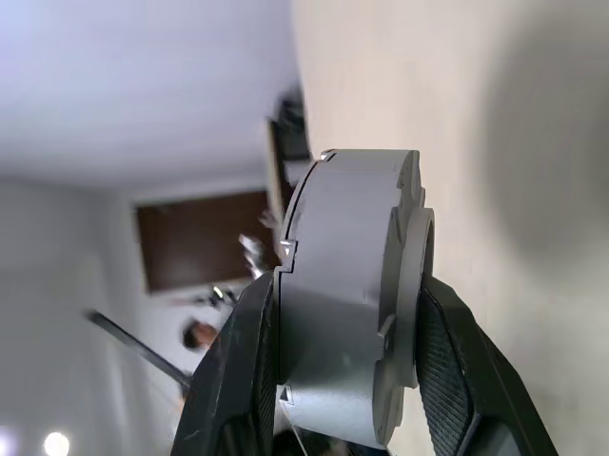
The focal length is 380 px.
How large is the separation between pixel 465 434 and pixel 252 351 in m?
0.039

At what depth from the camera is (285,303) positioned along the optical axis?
0.271 ft

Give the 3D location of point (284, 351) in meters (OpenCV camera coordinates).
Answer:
(-0.004, 0.028, 0.084)

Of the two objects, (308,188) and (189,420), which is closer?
(189,420)

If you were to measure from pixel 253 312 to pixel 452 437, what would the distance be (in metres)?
0.043

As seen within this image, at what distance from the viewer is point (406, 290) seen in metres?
0.084

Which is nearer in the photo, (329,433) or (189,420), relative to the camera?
(189,420)

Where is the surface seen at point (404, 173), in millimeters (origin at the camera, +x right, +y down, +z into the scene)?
(25, -13, 89)

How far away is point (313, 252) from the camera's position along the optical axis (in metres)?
0.083

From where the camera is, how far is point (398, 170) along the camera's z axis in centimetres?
8.7

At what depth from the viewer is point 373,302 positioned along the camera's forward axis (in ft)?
0.252

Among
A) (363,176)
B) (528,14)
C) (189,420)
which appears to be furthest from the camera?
(528,14)

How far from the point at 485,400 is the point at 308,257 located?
0.042 meters

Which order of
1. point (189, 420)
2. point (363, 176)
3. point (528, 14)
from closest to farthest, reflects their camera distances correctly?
1. point (189, 420)
2. point (363, 176)
3. point (528, 14)

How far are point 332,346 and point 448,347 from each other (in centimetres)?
2.3

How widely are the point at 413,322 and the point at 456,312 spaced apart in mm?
11

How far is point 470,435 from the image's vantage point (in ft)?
0.205

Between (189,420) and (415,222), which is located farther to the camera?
(415,222)

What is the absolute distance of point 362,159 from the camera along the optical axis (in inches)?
3.70

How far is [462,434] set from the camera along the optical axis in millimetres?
64

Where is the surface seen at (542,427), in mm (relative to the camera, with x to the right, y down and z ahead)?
(39, 32, 59)

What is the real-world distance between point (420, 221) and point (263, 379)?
0.052m

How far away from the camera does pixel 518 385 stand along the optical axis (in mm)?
63
